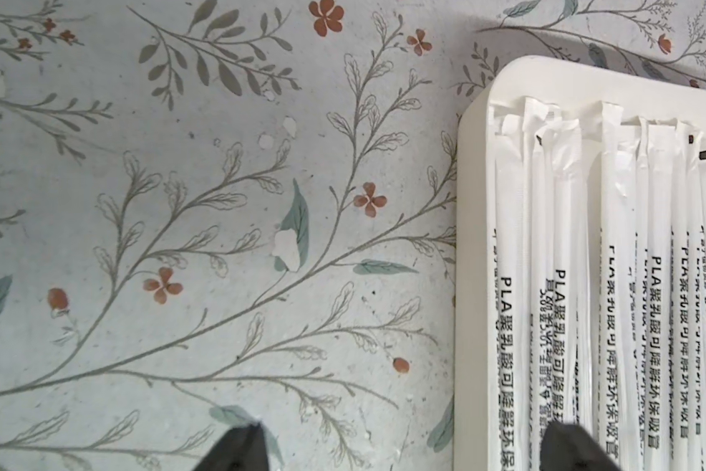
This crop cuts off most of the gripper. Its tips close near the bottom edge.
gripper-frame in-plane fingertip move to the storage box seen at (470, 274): 2 cm right / 4 cm down.
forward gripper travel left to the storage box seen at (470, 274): 11 cm.
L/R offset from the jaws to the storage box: 2 cm right.
